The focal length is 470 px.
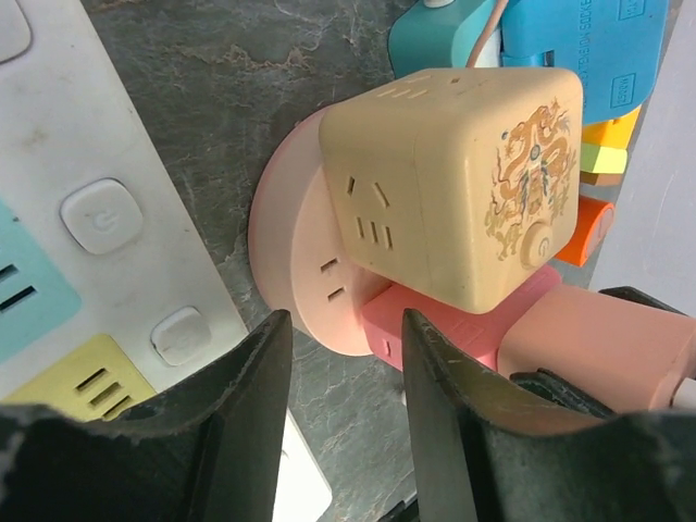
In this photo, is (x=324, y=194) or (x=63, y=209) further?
(x=324, y=194)

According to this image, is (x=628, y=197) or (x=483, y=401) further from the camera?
(x=628, y=197)

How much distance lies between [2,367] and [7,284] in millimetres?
19

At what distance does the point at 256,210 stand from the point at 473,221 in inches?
3.28

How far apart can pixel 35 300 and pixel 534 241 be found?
12.5 centimetres

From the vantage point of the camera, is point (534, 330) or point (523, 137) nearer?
point (523, 137)

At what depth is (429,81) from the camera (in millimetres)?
141

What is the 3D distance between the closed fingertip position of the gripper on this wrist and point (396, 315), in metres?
0.03

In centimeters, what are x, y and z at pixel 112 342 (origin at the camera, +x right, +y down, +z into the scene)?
(-5.9, 2.0, 11.7)

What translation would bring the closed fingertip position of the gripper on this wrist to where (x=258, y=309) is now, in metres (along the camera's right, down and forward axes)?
(-0.035, 0.000, 0.039)

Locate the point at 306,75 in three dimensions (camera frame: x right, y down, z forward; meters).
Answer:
(-0.015, -0.066, 0.167)

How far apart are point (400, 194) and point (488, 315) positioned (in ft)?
0.17

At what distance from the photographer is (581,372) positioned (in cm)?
12.2

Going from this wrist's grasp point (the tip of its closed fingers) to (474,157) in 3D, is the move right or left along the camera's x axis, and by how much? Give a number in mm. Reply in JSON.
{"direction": "right", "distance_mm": 30}

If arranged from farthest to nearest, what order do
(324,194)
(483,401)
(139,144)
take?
(324,194) → (139,144) → (483,401)

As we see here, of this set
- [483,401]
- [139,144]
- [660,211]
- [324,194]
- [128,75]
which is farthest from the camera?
[660,211]

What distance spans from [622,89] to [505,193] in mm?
119

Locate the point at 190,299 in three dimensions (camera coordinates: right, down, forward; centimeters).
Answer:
(-4.3, 1.1, 13.0)

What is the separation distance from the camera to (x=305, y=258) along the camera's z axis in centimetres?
15.5

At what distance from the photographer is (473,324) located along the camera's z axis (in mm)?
148

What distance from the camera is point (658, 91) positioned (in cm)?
49.7

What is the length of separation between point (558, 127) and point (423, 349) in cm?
7.0

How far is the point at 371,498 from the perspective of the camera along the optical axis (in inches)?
13.19

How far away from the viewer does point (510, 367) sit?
0.453ft

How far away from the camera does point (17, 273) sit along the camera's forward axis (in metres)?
0.10

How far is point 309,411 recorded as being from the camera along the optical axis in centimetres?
24.2

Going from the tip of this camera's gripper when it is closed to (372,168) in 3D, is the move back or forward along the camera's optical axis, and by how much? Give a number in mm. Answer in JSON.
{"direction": "back", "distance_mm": 21}
